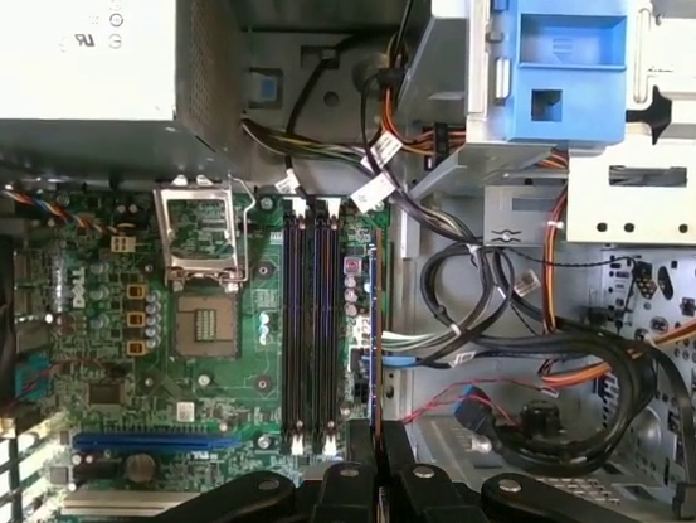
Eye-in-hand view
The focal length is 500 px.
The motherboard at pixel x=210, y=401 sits thirty-three centimetres from the camera.
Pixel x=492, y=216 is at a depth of twenty-eight centimetres.
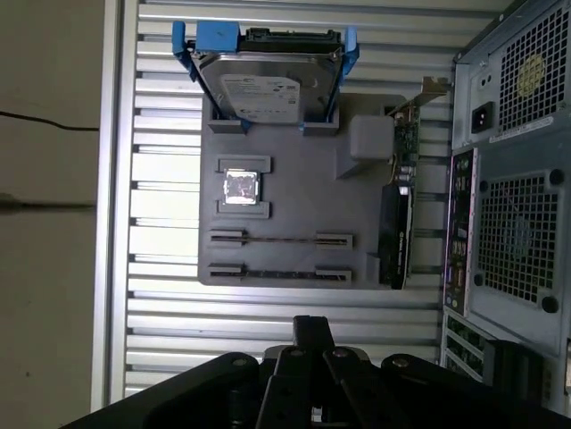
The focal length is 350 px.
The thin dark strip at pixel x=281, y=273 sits thirty-seven centimetres from the camera.
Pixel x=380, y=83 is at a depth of thirty-eight centimetres.
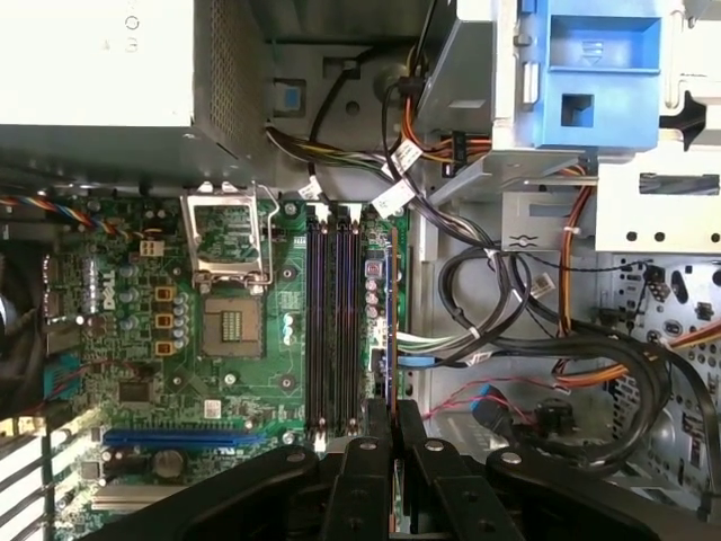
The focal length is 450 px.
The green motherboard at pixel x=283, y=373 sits thirty-one centimetres from the camera.
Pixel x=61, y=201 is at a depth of twenty-nine centimetres.
